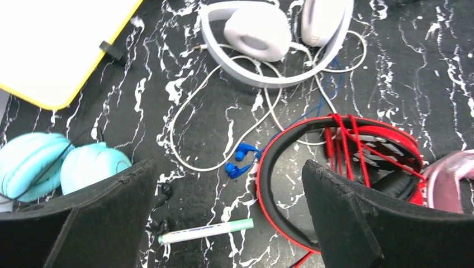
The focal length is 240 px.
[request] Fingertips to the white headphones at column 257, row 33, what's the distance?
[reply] It measures 21.3 centimeters.
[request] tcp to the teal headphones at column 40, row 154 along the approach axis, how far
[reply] 7.7 centimeters more.
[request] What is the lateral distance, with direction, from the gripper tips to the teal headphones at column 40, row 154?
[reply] 21.9 centimeters left, more or less.
